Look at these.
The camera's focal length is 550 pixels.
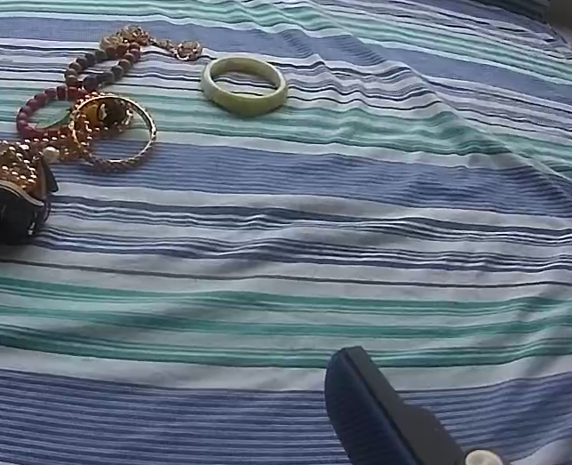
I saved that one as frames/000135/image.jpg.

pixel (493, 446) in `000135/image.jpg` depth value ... 287 mm
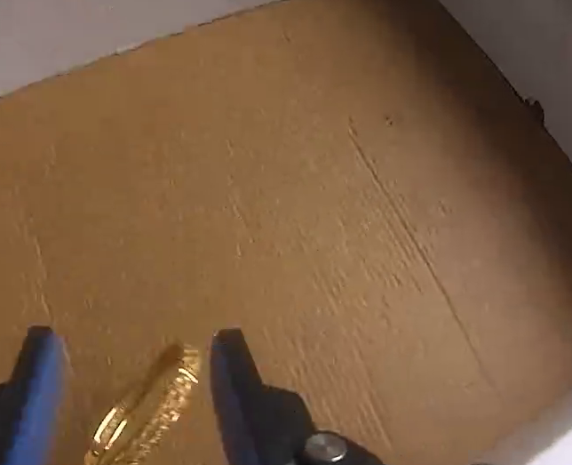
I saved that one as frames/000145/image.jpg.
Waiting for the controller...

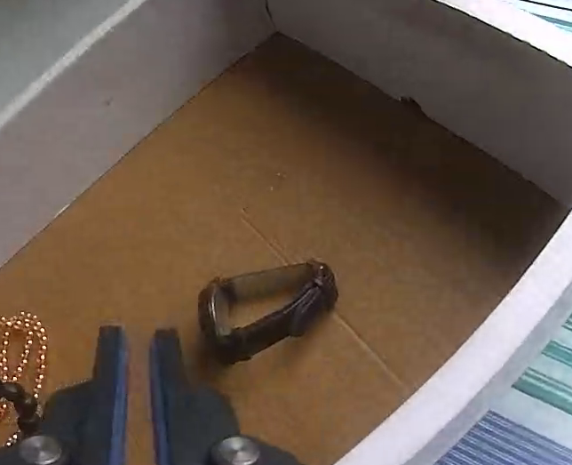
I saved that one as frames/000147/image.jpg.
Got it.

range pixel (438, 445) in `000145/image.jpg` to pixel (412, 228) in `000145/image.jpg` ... 109 mm
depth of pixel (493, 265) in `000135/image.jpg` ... 385 mm
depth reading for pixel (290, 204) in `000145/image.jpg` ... 279 mm
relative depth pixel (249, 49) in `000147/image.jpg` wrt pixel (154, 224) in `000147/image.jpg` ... 55 mm
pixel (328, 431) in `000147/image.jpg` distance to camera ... 260 mm
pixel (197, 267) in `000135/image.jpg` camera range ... 329 mm
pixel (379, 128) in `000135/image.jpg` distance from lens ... 468 mm
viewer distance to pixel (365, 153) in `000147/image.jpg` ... 335 mm
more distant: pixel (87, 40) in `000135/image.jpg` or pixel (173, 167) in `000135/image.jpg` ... pixel (87, 40) in `000135/image.jpg`
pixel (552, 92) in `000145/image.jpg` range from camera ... 300 mm
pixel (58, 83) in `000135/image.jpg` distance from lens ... 427 mm
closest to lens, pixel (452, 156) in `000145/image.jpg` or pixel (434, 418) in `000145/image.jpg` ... pixel (434, 418) in `000145/image.jpg`
